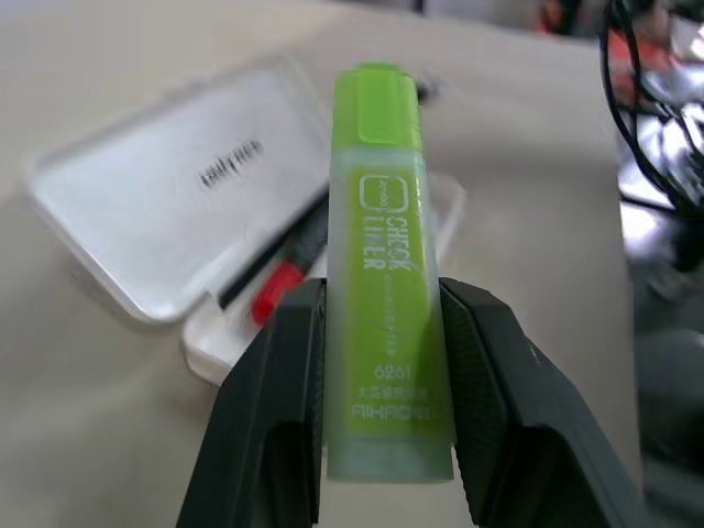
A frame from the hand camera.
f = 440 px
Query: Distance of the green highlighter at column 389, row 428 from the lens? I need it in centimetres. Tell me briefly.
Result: The distance between the lens and the green highlighter at column 389, row 428 is 7.6cm.
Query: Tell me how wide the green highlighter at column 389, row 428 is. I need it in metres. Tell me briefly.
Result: The green highlighter at column 389, row 428 is approximately 0.023m in width.
